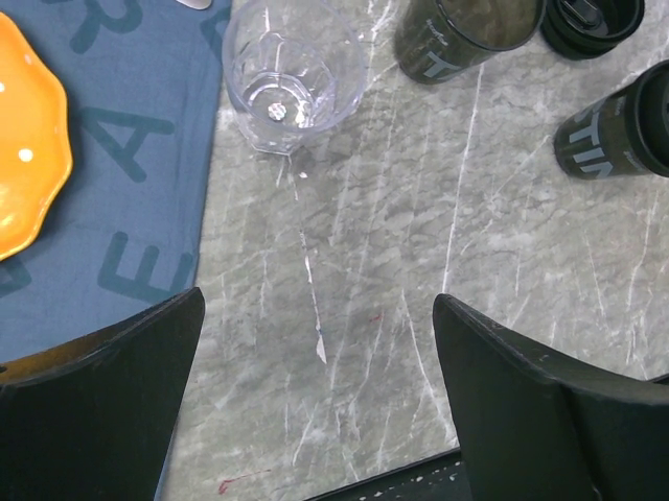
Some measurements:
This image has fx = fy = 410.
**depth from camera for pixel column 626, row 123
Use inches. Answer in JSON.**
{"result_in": 12.2}

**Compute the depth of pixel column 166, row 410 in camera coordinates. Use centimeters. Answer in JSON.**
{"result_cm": 11.8}

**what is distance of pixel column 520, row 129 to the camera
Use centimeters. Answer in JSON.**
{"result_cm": 38.5}

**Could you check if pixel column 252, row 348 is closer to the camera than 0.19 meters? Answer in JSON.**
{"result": false}

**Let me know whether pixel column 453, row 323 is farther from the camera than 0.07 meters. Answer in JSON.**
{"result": true}

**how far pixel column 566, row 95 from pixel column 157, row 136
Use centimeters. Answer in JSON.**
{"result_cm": 38.1}

